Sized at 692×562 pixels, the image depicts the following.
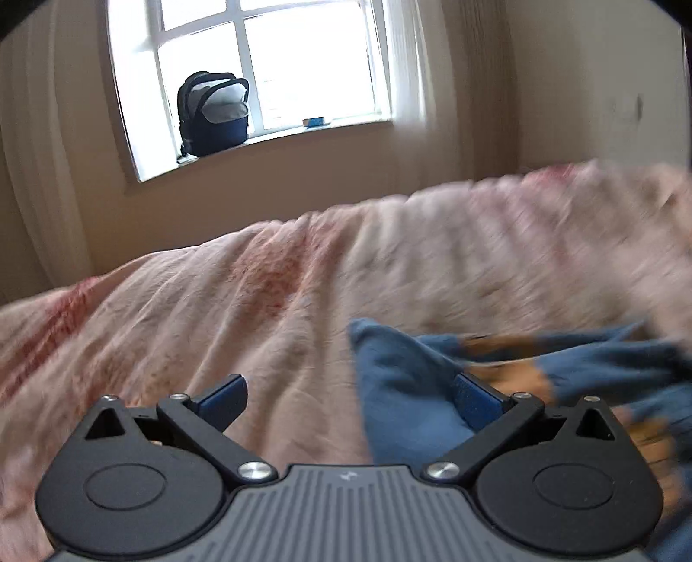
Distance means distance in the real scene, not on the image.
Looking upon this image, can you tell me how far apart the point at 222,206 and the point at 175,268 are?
4.406 feet

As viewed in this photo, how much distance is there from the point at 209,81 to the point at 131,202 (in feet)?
2.502

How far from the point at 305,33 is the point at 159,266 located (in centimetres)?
228.5

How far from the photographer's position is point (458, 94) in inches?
50.67

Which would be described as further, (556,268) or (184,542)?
(556,268)

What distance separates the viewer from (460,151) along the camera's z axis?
1442 mm

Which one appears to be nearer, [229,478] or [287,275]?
[229,478]

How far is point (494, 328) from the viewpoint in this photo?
190mm

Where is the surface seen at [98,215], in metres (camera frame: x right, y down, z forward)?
(-1.381, -0.441, 1.321)

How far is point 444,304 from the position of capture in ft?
0.692

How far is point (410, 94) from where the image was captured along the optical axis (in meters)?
1.328

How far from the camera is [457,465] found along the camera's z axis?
0.061 m

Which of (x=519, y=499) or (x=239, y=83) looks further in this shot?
(x=239, y=83)

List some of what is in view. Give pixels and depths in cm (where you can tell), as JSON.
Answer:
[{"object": "dark backpack", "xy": [214, 115], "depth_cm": 131.4}, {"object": "window", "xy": [268, 69]}, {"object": "pink bedspread", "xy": [216, 311], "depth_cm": 23.4}]

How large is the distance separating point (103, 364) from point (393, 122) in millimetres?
1599

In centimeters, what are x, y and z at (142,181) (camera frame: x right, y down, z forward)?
(-106.3, -58.8, 131.6)

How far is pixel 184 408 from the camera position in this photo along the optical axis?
83mm

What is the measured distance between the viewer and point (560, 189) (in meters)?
0.318
